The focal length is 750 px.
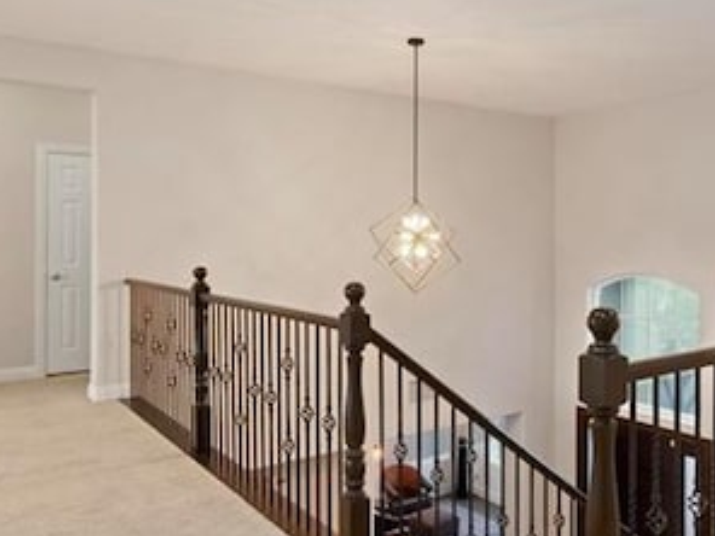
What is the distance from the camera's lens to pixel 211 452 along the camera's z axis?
4669 mm

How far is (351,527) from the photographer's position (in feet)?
10.2

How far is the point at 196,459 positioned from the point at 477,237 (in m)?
4.20

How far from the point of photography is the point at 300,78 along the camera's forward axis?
6.69 metres

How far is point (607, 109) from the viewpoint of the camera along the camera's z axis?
7.62m

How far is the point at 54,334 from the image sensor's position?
752cm

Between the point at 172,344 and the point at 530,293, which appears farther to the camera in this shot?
the point at 530,293

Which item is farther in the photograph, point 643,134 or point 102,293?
point 643,134

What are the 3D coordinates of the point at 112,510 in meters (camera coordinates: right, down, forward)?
(-1.10, 1.12, 3.82)

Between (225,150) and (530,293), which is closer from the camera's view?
(225,150)

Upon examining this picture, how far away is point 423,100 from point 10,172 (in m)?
3.82

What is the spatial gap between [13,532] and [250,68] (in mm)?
4006

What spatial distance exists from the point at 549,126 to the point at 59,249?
5.22 metres

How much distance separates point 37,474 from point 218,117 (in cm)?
315

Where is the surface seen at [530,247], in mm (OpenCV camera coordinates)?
(1983, -238, 8264)

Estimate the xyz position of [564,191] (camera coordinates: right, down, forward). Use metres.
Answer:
(2.40, -0.88, 8.29)

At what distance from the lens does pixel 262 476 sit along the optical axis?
4074 millimetres

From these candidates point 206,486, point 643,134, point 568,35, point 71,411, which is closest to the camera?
point 206,486

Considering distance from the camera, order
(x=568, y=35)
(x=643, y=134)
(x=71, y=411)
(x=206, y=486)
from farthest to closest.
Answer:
(x=643, y=134) > (x=71, y=411) > (x=568, y=35) > (x=206, y=486)

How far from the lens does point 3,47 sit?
18.6ft

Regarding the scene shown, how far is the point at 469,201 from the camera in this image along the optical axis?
7790 millimetres

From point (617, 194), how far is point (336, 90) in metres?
3.12

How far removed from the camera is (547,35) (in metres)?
4.93
